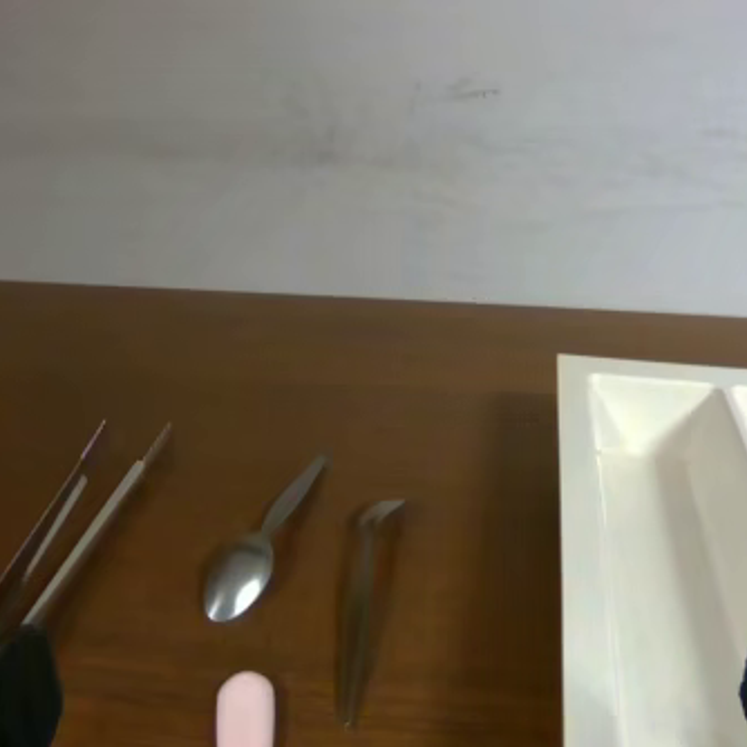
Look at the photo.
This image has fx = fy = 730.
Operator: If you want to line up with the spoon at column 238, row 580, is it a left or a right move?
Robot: left
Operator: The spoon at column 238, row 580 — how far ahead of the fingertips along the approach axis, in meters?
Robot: 0.193 m
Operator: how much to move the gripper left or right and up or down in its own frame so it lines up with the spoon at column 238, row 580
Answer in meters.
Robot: 0.077 m to the left, 0.148 m down
